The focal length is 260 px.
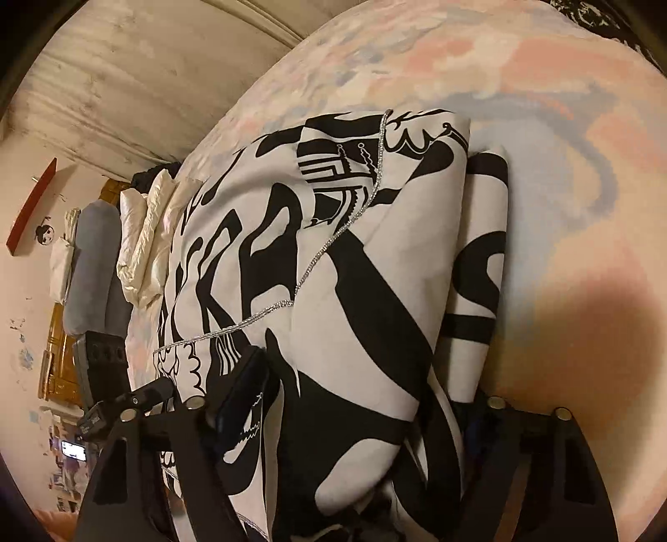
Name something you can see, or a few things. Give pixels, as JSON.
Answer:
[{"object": "grey bolster", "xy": [92, 267]}, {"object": "folded garment", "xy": [334, 271]}]

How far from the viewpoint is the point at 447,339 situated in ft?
0.28

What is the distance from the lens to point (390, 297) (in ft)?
0.26

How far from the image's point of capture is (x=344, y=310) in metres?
0.08

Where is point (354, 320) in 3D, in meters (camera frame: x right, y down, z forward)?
(0.005, 0.011, 0.082)

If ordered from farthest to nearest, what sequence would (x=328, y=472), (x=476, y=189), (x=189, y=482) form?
(x=476, y=189) → (x=328, y=472) → (x=189, y=482)

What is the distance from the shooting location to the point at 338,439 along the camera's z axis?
7.5 centimetres

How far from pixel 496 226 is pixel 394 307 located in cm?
5.9

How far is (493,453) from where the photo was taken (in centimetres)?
5.4

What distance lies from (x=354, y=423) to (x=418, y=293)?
0.05 m

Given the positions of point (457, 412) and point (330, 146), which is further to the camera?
point (330, 146)

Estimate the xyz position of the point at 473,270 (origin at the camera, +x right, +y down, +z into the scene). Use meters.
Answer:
(0.052, -0.005, 0.088)

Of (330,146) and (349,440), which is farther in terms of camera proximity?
(330,146)

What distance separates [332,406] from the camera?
79mm

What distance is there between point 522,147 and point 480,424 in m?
0.14

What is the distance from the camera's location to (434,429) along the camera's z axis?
0.07 m

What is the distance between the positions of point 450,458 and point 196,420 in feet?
0.27

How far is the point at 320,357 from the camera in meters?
0.09
